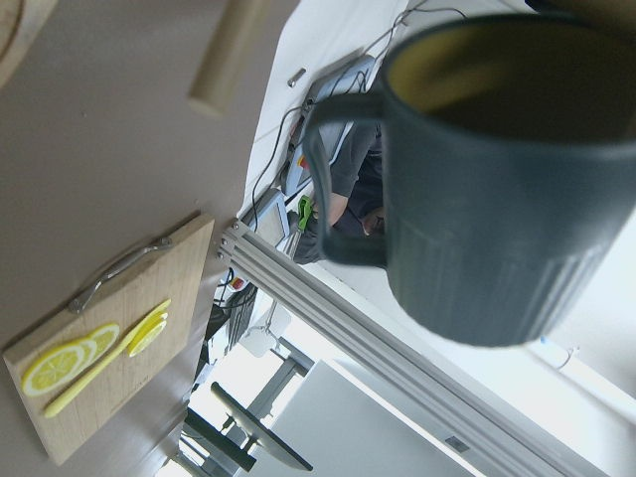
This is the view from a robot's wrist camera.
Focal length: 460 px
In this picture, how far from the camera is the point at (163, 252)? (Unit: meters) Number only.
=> 0.474
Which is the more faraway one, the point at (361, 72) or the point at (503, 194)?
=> point at (361, 72)
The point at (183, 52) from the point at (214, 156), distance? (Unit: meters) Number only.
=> 0.148
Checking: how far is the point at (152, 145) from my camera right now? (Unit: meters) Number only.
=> 0.369
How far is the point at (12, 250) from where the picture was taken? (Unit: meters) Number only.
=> 0.308
